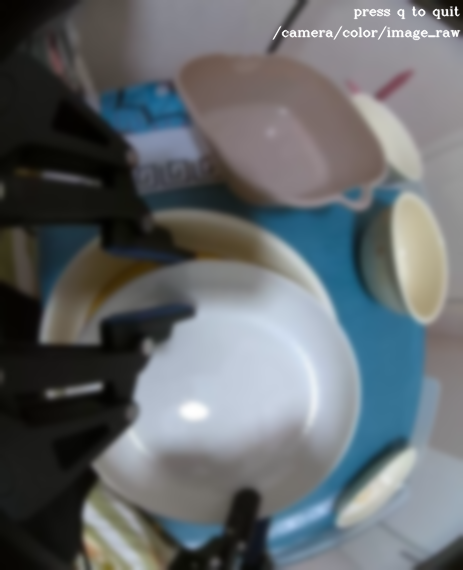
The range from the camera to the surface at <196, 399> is 12.5 centimetres.
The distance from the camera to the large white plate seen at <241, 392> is 13.2 centimetres.
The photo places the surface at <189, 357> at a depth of 12.6 centimetres.
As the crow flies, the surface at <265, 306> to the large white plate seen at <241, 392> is 5.9 centimetres.
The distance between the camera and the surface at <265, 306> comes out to 12.7 centimetres.
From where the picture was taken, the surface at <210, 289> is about 11.8 centimetres away.
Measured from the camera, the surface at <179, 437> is 12.2 centimetres away.
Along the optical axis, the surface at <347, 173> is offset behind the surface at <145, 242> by 11.9 centimetres.
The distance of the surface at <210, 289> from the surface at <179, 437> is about 10.7 centimetres.
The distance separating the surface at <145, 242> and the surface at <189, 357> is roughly 7.9 centimetres.
